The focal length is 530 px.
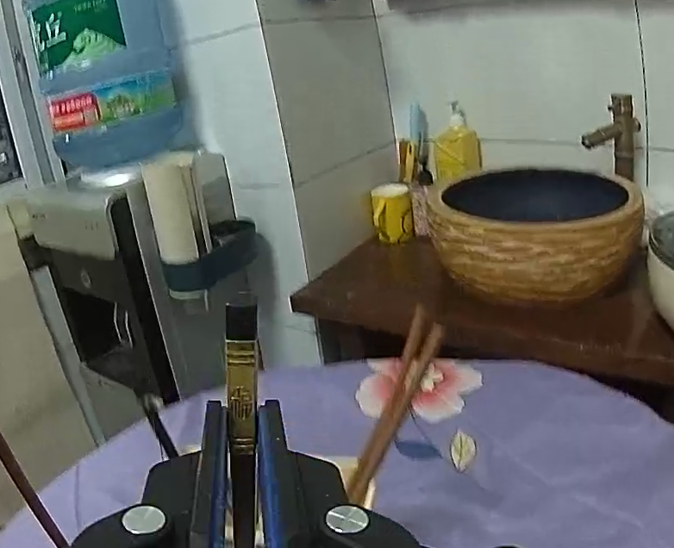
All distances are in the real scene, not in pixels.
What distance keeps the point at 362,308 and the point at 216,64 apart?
20.33 inches

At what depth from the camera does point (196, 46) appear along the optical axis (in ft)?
3.021

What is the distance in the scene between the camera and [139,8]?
2.672 ft

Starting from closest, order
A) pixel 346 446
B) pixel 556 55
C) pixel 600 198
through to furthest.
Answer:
pixel 346 446 < pixel 600 198 < pixel 556 55

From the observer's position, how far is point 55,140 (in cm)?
88.0

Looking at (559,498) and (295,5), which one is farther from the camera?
(295,5)

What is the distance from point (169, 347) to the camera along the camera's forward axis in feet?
3.123

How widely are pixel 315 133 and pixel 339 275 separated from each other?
0.898 ft

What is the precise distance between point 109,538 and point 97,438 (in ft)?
4.279

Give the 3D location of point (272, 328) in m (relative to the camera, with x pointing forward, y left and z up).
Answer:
(1.131, 0.137, -0.117)

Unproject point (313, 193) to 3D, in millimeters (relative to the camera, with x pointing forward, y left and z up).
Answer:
(995, 43, 152)

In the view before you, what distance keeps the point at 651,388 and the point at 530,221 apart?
16.42 inches

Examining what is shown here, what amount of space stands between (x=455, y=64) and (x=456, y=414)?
79.2 cm

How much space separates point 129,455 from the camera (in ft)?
1.860

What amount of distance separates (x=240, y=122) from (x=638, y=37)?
80.4 cm

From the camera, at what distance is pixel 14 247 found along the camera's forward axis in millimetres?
971

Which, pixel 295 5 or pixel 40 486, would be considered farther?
pixel 40 486

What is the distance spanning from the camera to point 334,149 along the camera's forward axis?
1.040 metres

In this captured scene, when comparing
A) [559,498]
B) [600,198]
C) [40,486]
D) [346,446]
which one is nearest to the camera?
[559,498]

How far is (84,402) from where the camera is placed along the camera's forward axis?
1.145m

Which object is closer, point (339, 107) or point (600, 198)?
point (600, 198)

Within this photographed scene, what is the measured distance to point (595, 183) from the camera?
2.926 ft

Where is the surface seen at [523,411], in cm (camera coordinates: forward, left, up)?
(57.1, -21.9, -15.4)
